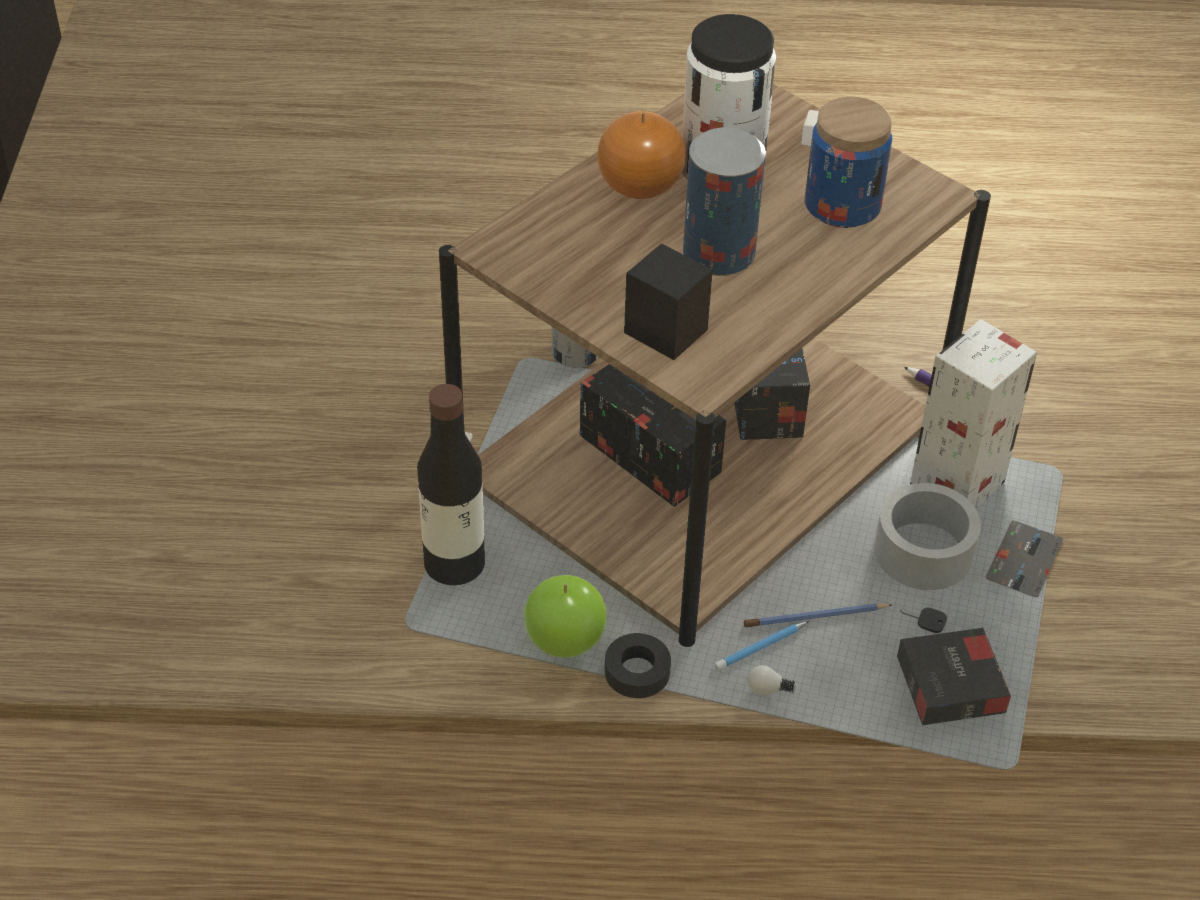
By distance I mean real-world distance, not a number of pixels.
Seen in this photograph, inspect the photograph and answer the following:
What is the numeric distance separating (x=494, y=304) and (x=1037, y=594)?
0.681 metres

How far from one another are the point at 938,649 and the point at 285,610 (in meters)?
0.621

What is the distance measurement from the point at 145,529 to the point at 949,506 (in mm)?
799

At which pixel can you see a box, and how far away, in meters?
(973,412), 1.868 meters

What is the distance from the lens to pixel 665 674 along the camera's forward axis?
1.804 m

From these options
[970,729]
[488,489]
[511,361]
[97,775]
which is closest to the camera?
[970,729]

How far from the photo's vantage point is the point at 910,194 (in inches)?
72.58

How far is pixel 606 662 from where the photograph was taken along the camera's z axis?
1813 mm

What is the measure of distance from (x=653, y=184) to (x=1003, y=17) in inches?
38.83

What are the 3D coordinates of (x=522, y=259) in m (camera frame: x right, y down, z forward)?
(-0.070, -0.173, 1.769)

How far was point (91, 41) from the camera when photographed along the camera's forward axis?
2.507m

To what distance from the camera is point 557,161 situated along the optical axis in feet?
7.730

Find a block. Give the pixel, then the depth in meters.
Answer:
(667, 301), 1.640 meters

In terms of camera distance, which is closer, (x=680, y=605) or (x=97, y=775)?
(x=680, y=605)

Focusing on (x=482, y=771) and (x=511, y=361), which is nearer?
(x=511, y=361)

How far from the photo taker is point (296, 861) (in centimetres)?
276.2

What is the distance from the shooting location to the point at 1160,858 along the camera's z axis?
279.3cm

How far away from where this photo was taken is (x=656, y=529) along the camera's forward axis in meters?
1.938

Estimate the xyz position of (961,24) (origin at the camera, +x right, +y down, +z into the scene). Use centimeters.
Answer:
(47.6, -56.1, 257.1)
